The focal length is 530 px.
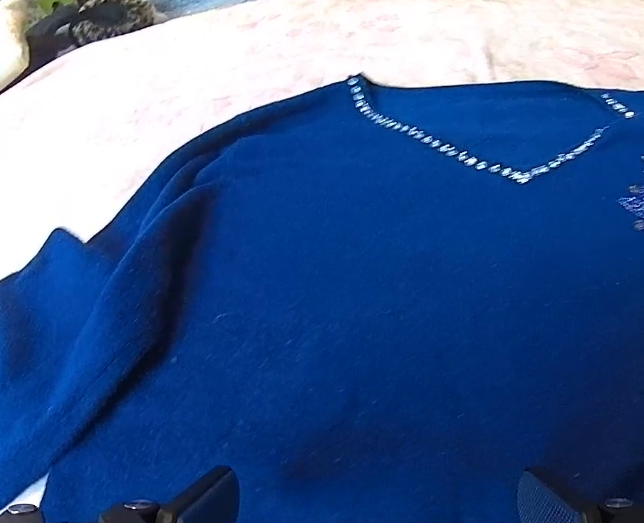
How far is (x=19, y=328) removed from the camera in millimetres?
252

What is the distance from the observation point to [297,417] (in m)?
0.193

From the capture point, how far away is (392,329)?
21.7 cm

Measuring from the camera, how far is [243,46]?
55.8 cm

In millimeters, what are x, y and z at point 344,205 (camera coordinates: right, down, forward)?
(12, -31, 289)

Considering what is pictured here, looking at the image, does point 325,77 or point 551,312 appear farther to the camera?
point 325,77

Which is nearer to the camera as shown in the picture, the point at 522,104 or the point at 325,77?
the point at 522,104

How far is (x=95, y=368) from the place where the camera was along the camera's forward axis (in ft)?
0.700

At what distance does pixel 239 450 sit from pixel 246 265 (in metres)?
0.105

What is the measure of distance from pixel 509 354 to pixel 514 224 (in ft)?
0.272

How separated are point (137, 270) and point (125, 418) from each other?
71mm

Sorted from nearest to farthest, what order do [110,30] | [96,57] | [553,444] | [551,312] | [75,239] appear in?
[553,444] → [551,312] → [75,239] → [96,57] → [110,30]

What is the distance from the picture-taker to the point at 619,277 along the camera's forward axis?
0.215m

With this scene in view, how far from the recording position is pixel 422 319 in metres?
0.218

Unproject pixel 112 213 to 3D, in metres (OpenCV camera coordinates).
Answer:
(-0.142, -0.036, 0.343)

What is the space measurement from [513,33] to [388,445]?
0.450m

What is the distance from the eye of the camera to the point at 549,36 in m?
0.463

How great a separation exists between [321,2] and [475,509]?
67.0 centimetres

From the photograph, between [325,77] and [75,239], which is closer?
[75,239]

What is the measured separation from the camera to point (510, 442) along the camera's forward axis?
0.167 m

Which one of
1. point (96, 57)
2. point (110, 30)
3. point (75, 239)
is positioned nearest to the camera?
point (75, 239)

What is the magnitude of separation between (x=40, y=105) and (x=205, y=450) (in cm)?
56.0

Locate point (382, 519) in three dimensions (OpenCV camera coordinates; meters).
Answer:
(0.018, 0.082, 0.156)
